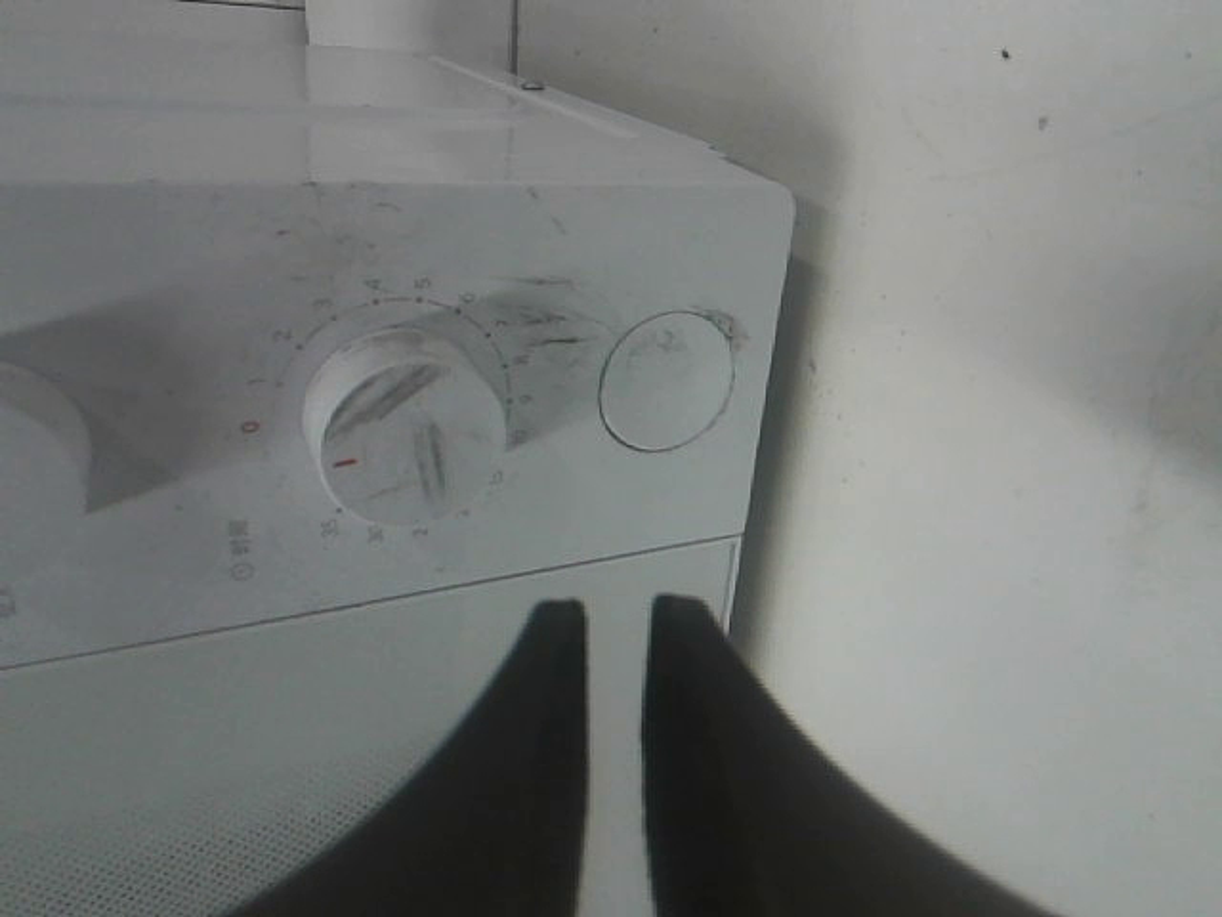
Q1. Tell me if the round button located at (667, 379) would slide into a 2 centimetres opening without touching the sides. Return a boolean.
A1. false

